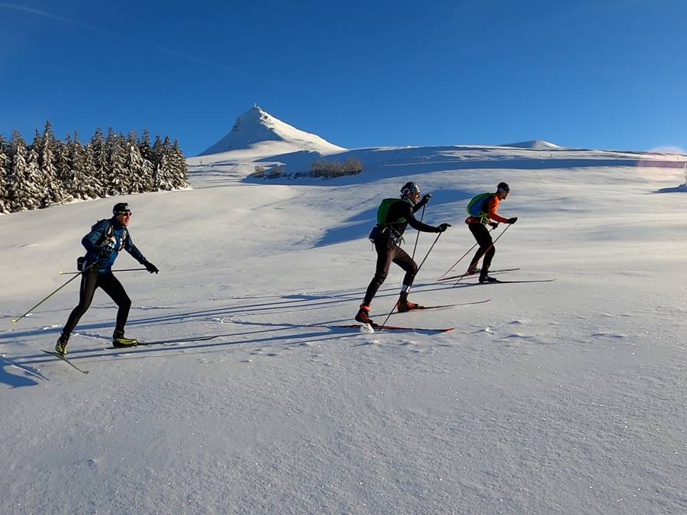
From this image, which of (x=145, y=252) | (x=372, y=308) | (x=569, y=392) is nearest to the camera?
(x=569, y=392)

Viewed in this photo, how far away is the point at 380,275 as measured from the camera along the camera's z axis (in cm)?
681

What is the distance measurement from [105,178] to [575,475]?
193 ft

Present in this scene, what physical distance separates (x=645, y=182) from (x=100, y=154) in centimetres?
5930

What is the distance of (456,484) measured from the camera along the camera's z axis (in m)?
2.73

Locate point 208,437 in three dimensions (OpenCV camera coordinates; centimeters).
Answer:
(-99, 133, 346)

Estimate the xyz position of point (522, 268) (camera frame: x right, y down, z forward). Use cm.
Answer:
(409, 26, 1085)

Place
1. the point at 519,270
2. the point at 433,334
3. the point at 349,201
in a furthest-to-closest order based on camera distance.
the point at 349,201
the point at 519,270
the point at 433,334

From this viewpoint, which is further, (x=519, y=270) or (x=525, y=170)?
(x=525, y=170)

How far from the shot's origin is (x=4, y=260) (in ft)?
83.5

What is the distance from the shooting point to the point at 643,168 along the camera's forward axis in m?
65.1

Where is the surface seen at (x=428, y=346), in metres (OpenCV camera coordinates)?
(0.94, 0.99, 5.25)

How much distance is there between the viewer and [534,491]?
2.63m

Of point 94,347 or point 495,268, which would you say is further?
point 495,268

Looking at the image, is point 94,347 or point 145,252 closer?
point 94,347

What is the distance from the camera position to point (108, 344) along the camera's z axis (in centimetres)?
618

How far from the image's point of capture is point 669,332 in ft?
16.7

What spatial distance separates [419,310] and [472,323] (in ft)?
4.13

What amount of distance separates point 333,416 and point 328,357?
143 cm

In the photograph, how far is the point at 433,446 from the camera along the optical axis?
3160 millimetres

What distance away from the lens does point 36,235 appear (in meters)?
31.7

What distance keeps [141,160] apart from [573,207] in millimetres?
49124

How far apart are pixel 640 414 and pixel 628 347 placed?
1569 mm
